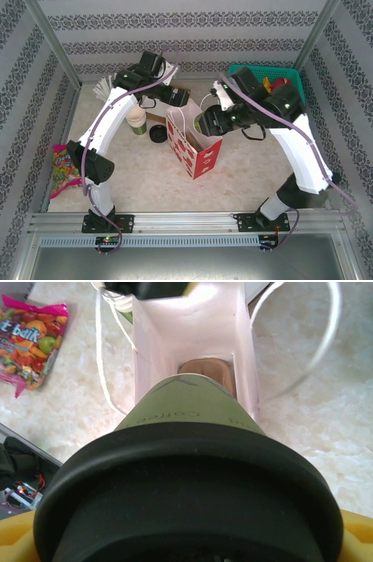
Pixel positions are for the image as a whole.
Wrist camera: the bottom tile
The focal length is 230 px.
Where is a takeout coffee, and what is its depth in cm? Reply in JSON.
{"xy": [186, 457], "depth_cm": 6.0}
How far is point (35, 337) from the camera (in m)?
0.528
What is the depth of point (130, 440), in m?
0.058
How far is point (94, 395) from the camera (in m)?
0.533
